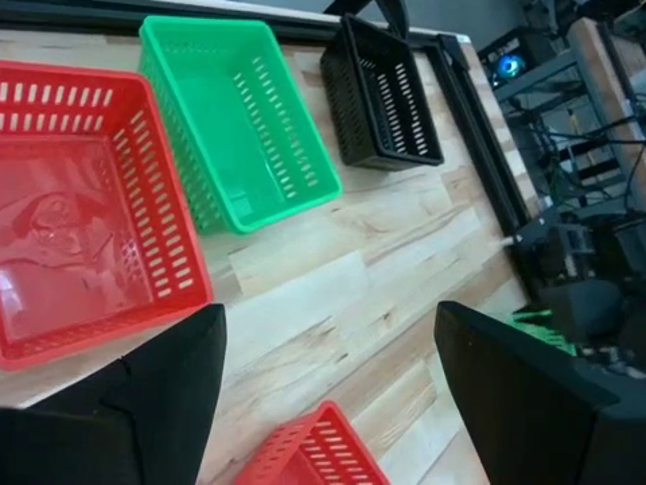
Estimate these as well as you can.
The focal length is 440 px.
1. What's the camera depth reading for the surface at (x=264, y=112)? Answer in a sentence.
The distance between the lens and the surface at (x=264, y=112) is 37.7 centimetres.
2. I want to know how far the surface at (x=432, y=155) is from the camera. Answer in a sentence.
The z-distance from the camera to the surface at (x=432, y=155) is 50.8 centimetres.
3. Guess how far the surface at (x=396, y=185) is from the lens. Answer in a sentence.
The camera sees the surface at (x=396, y=185) at a depth of 52.4 centimetres.
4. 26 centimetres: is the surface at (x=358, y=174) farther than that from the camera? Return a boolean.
true
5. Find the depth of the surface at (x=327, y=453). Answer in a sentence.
The distance between the lens and the surface at (x=327, y=453) is 31.0 centimetres.
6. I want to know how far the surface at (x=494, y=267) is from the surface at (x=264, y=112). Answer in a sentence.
Between the surface at (x=494, y=267) and the surface at (x=264, y=112), the distance is 41.1 centimetres.
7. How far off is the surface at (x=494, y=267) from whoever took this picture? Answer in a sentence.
Seen from the camera, the surface at (x=494, y=267) lies at a depth of 62.8 centimetres.
